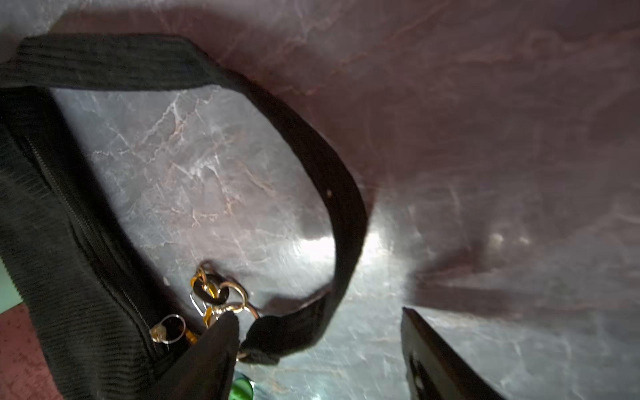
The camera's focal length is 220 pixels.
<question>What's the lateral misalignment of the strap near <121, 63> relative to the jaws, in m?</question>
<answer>With respect to the gripper tips, the lateral displacement of the strap near <121, 63> is 0.093 meters to the left.</answer>
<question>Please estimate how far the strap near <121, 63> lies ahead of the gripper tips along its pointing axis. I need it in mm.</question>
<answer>The forward distance from the fingertips along the gripper's pointing direction to the strap near <121, 63> is 57 millimeters.</answer>
